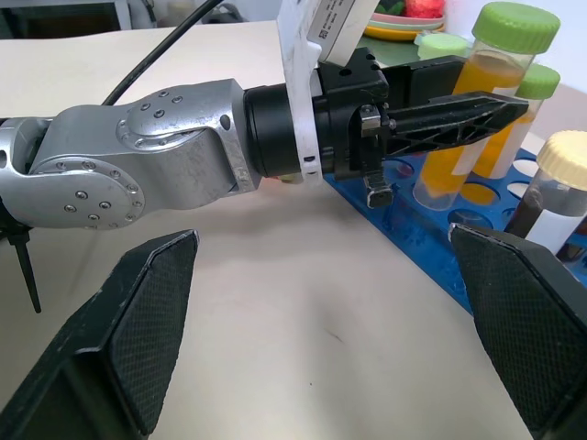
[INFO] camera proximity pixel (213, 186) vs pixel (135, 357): pixel (135, 357)
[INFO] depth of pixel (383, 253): 10 in
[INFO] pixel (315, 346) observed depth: 8 in
